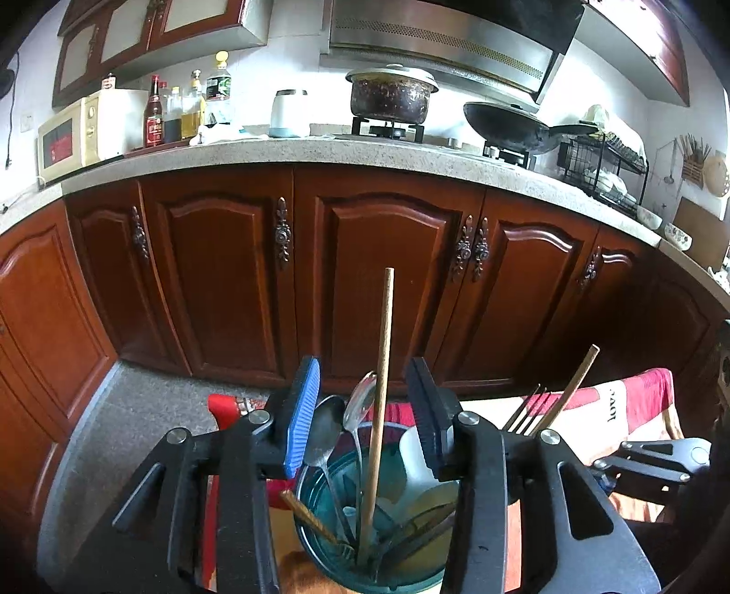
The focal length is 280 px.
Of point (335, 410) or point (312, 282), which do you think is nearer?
point (335, 410)

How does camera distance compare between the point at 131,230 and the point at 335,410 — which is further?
the point at 131,230

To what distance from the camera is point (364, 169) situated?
0.502 metres

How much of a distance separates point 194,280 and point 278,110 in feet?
1.565

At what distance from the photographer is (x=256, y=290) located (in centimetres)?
65.3

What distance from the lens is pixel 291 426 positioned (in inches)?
2.93

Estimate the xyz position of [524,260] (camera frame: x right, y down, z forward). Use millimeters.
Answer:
(409, -97, 615)

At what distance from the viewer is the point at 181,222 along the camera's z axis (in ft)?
1.784

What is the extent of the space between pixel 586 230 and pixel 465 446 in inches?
31.02

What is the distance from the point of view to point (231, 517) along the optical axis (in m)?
0.041

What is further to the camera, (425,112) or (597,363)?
(597,363)

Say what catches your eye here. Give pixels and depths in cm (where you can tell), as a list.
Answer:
- darker chopstick [305,516]: 11.1 cm
- long pale wooden chopstick [381,389]
- teal glass cup [315,543]
- white plastic spoon [413,457]: 17.2 cm

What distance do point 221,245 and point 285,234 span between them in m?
0.164

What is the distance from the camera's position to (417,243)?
595 millimetres

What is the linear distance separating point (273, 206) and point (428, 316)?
0.455 meters

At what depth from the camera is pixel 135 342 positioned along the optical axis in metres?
0.755

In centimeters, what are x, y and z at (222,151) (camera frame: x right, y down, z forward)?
(-27.3, -29.1, 45.0)

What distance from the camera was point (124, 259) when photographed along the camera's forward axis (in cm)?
57.5
